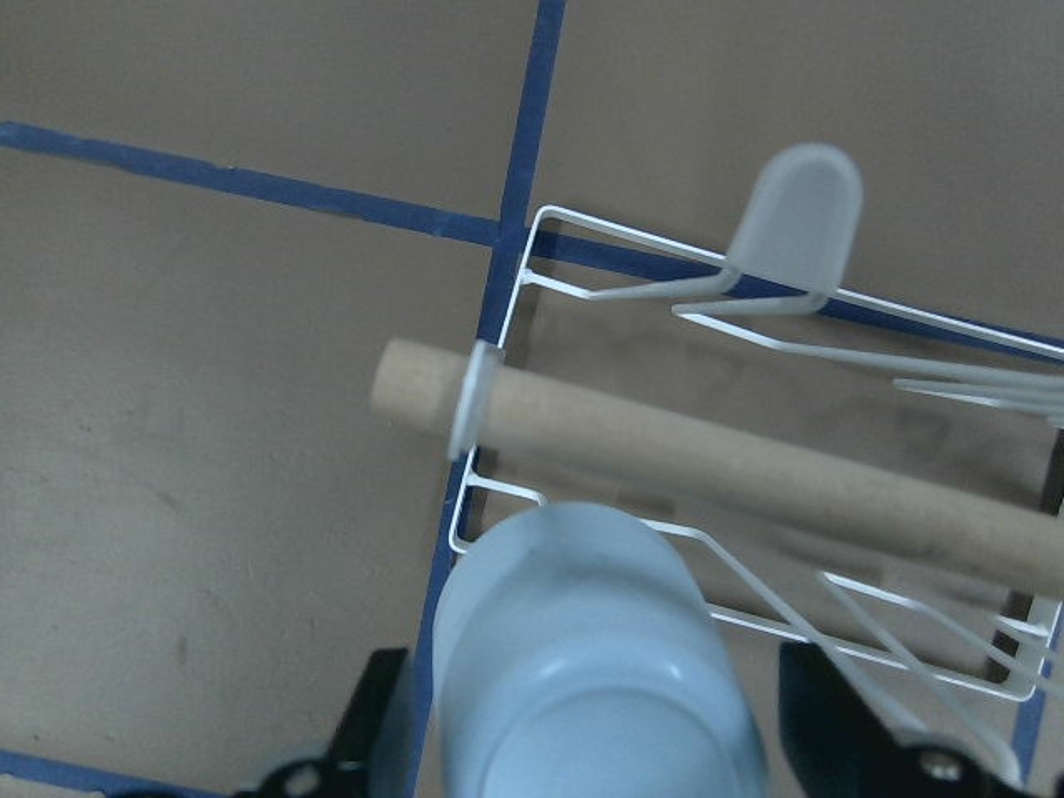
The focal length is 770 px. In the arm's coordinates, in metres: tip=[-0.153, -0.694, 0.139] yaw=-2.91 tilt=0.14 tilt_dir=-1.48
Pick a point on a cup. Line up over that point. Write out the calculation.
Cup: pixel (582, 665)
Where the gripper would land: (592, 677)
Error right in the image ~ -0.003 m
Error up in the image ~ 0.008 m
Image right, in the arm's axes = (cos(yaw), sin(yaw)) = (cos(-2.91), sin(-2.91)) = (-0.973, -0.230)
Image up, in the arm's axes = (-sin(yaw), cos(yaw)) = (0.230, -0.973)
Move = error right * image right + error up * image up = -0.003 * (-0.973, -0.230) + 0.008 * (0.230, -0.973) = (0.005, -0.007) m
Target = tip + move = (-0.153, -0.694) + (0.005, -0.007) = (-0.148, -0.701) m
Length of the move = sqrt(0.005**2 + (-0.007)**2) = 0.009 m
Lined up before the move (within 0.02 m)? 0.009 < 0.02, so yes
